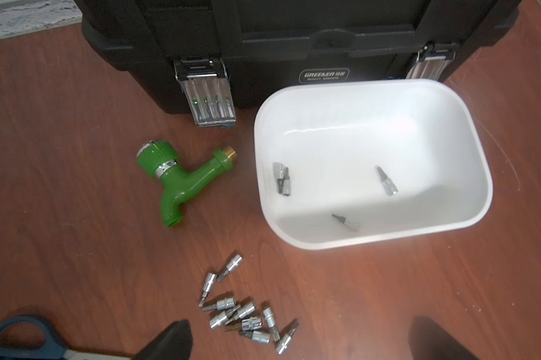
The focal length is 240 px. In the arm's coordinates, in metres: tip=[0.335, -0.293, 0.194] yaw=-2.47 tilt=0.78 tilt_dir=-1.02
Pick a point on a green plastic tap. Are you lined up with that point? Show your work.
Green plastic tap: pixel (180, 181)
Where the gripper would land if lowered straight down: (285, 290)
Offset right in the picture ≈ -0.120 m
Offset up in the picture ≈ 0.109 m
Picture right, in the arm's axes = (cos(yaw), sin(yaw)) = (cos(-2.47), sin(-2.47)) = (-0.783, -0.622)
Picture up, in the arm's axes = (-sin(yaw), cos(yaw)) = (0.622, -0.783)
Move = offset right · picture right + offset up · picture up = -0.120 · (-0.783, -0.622) + 0.109 · (0.622, -0.783) = (0.162, -0.011) m
New position = tip + move = (0.335, -0.293) + (0.162, -0.011) = (0.497, -0.304) m
Distance to move = √(0.162² + (-0.011)²) = 0.162 m
Lined up (within 0.02 m)? 0.162 ≥ 0.02, so no
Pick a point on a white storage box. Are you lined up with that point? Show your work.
White storage box: pixel (354, 147)
Where the gripper would land if lowered straight down: (285, 290)
Offset right in the picture ≈ 0.089 m
Offset up in the picture ≈ 0.170 m
Picture right, in the arm's axes = (cos(yaw), sin(yaw)) = (cos(-2.47), sin(-2.47)) = (-0.783, -0.622)
Picture up, in the arm's axes = (-sin(yaw), cos(yaw)) = (0.622, -0.783)
Move = offset right · picture right + offset up · picture up = 0.089 · (-0.783, -0.622) + 0.170 · (0.622, -0.783) = (0.036, -0.188) m
New position = tip + move = (0.335, -0.293) + (0.036, -0.188) = (0.371, -0.481) m
Distance to move = √(0.036² + (-0.188)²) = 0.191 m
Lined up (within 0.02 m)? 0.191 ≥ 0.02, so no
